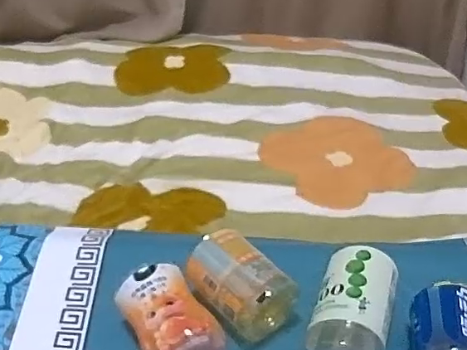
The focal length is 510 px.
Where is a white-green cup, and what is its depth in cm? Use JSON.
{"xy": [349, 317], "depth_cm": 35.0}
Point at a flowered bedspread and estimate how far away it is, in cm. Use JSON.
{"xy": [206, 121], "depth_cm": 99.6}
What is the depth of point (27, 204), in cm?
82.3
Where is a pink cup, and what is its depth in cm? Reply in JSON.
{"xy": [169, 332], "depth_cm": 34.7}
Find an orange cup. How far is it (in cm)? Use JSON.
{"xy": [243, 286], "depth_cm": 38.4}
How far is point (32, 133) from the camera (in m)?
0.984
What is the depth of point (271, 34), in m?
1.436
